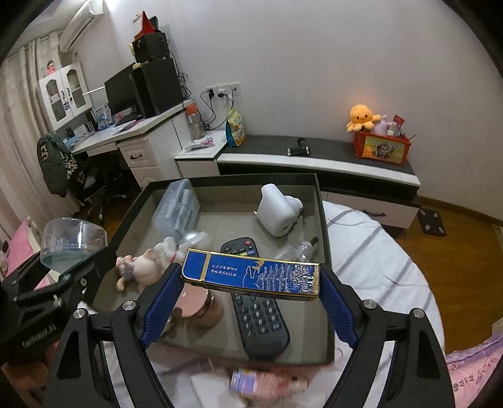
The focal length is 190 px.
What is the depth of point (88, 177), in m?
1.285
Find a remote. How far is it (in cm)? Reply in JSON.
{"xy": [262, 327], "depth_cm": 15.6}
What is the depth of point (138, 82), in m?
0.830
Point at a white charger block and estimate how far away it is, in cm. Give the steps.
Position in the image: (278, 211)
Edges: (260, 202), (294, 222)
Span in pixels = sqrt((294 - 260)^2 + (222 - 202)^2) = 39 px
Actual span ≈ 4.9 cm
Depth = focal length * actual span / span in pixels = 190 * 4.9 / 39 = 23.9 cm
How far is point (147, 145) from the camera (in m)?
0.930
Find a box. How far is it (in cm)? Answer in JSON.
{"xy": [390, 149], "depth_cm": 80.1}
